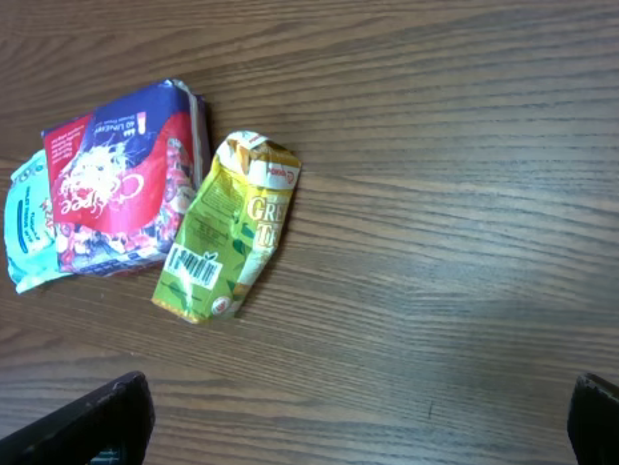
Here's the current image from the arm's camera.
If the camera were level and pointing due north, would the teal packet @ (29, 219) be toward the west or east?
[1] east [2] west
2
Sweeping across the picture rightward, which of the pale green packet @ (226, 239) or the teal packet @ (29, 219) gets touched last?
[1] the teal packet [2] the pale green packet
2
